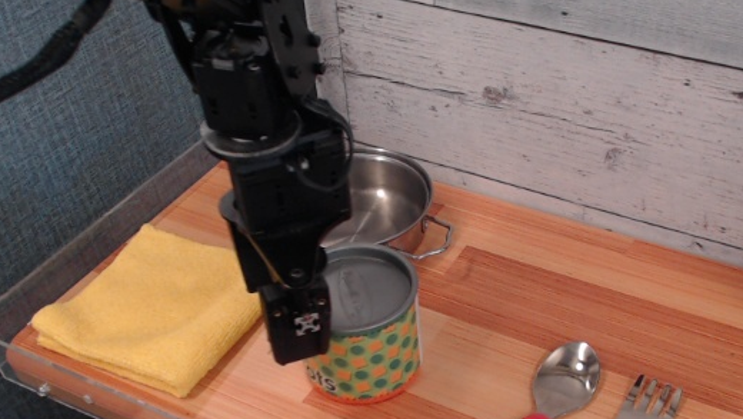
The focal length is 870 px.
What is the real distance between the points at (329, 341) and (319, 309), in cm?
2.4
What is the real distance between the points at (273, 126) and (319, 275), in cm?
6.9
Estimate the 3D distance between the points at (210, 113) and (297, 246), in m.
0.064
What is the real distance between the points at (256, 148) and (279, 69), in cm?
3.4
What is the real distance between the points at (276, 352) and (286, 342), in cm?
0.7
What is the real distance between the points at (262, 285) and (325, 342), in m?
0.068
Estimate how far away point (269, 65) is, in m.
0.327
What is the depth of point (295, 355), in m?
0.406
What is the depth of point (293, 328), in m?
0.381
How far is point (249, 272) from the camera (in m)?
0.438
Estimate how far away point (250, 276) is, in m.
0.441
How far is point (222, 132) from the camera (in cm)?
34.5
